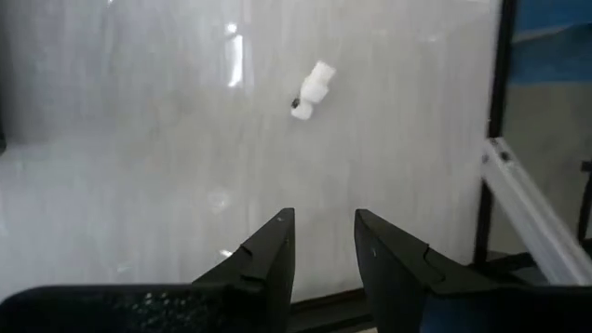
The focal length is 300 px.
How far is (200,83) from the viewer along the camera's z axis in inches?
6.51

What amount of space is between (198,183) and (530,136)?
0.857ft

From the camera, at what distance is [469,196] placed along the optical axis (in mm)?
236

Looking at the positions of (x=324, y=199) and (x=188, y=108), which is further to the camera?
(x=324, y=199)

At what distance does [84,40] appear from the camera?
14.6cm

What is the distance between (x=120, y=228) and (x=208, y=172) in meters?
0.057

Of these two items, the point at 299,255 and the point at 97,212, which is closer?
the point at 97,212

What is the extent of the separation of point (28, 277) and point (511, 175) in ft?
1.009

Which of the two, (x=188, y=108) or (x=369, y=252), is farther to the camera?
(x=188, y=108)

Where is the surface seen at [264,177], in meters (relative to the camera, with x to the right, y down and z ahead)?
(-0.019, 0.007, 0.186)

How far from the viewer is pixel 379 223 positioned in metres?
0.091

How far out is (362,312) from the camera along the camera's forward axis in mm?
211

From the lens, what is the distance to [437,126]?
215mm

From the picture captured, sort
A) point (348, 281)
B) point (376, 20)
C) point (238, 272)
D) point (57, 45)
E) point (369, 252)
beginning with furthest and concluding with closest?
point (348, 281), point (376, 20), point (57, 45), point (369, 252), point (238, 272)

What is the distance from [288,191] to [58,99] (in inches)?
5.11

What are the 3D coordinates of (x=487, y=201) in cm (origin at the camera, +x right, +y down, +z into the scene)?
(15.4, 2.8, 23.9)

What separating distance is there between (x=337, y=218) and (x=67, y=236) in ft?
0.517

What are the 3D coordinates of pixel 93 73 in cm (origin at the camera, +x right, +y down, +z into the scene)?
(-10.1, -4.6, 15.0)

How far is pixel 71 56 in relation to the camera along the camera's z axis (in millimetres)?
146

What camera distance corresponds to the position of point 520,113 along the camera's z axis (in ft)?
0.772

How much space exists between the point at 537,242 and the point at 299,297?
16.3 cm

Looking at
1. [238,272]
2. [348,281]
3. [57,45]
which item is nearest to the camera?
[238,272]

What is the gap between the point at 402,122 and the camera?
206mm
